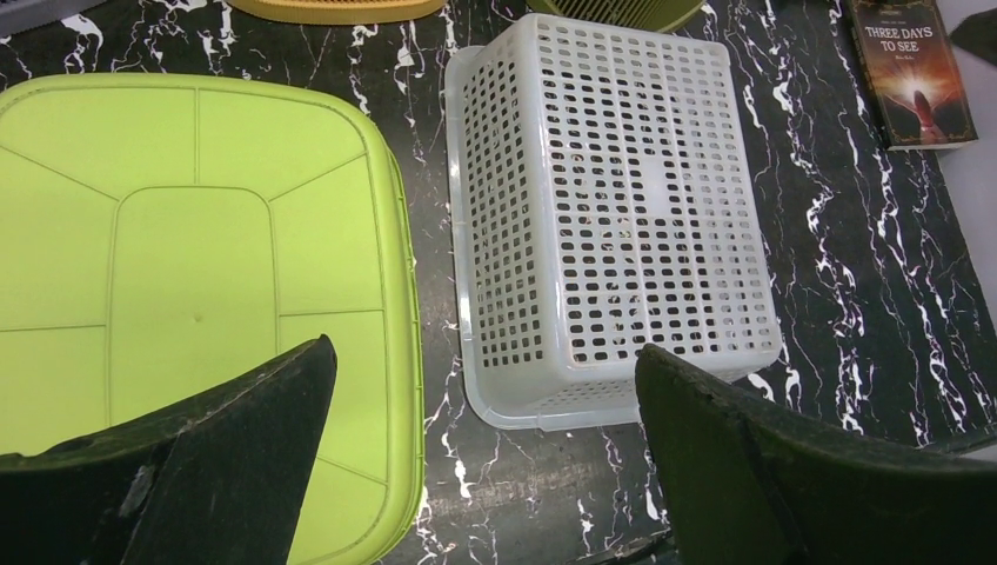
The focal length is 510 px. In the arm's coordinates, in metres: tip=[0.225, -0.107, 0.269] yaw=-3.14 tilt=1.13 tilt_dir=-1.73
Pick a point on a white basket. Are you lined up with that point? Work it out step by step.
White basket: pixel (610, 253)
Going straight down, the gripper lands at: (394, 379)
Gap right in the picture ≈ 0.144 m
Gap up in the picture ≈ 0.089 m
Picture right, in the arm's axes = (cos(yaw), sin(yaw)) = (cos(-3.14), sin(-3.14)) = (-1.000, -0.002)
Picture up, in the arm's axes = (-sin(yaw), cos(yaw)) = (0.002, -1.000)
Move = gap right × picture right + gap up × picture up = 0.144 × (-1.000, -0.002) + 0.089 × (0.002, -1.000) = (-0.144, -0.089) m
New position = tip + move = (0.225, -0.107) + (-0.144, -0.089) = (0.081, -0.196) m
Length of the move = √((-0.144)² + (-0.089)²) = 0.169 m
Lined up (within 0.02 m)? 0.169 ≥ 0.02, so no
